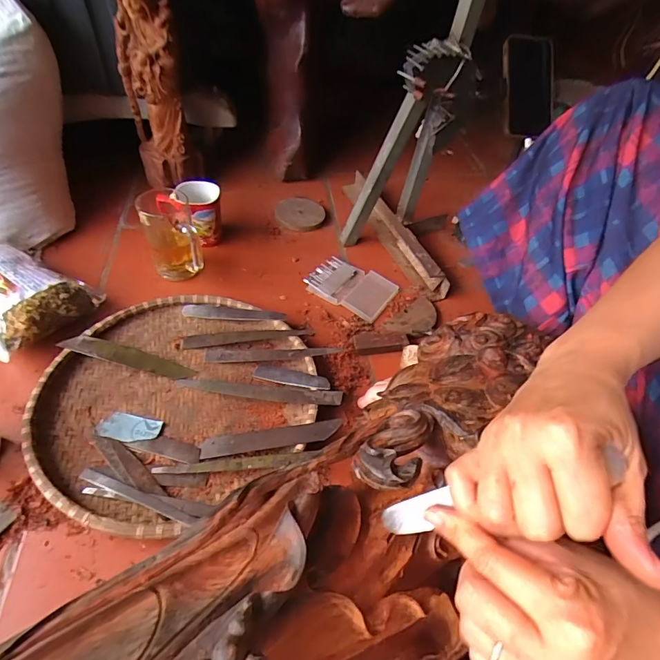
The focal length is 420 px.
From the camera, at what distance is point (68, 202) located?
2.522 ft

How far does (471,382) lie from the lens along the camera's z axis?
31.7 centimetres

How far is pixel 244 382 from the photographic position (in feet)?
1.90

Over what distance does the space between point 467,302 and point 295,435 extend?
389mm

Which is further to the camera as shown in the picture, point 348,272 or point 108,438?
point 348,272

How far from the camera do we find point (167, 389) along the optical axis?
1.830ft

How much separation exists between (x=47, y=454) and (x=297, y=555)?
400 millimetres

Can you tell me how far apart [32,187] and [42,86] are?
176 millimetres

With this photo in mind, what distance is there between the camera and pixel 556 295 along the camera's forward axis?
42.8 cm

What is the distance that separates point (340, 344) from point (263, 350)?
115 millimetres

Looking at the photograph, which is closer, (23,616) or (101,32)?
(23,616)

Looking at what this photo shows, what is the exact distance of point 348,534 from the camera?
245 millimetres

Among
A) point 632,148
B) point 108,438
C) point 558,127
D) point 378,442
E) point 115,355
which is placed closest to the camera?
point 378,442

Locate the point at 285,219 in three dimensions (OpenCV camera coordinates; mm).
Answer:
(-88, -219, 829)

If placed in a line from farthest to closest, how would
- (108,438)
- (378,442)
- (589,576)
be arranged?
1. (108,438)
2. (378,442)
3. (589,576)

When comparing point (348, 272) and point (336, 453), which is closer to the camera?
point (336, 453)

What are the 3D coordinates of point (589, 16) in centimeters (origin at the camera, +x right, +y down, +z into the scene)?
(43.3, -52.3, 70.0)

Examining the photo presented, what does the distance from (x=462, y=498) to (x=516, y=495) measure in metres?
0.03

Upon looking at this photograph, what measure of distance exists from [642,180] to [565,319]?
0.14 meters

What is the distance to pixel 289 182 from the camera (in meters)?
0.92

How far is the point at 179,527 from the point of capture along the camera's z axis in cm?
42.2

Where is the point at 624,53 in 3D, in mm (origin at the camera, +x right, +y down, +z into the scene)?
(622, -584, 887)

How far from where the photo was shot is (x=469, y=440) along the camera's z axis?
0.27 m
